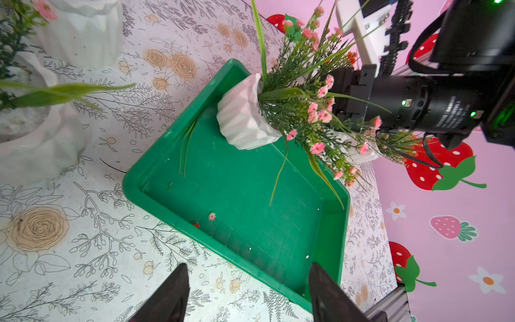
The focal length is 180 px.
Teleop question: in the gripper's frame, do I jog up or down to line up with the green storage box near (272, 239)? down
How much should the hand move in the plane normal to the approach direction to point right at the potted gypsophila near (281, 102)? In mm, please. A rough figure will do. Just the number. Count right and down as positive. [34, -58]
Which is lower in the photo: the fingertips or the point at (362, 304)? the point at (362, 304)
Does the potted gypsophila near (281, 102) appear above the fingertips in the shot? yes
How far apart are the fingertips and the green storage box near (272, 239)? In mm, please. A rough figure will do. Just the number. 242
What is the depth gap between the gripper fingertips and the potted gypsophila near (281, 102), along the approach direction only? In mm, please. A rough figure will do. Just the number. 144
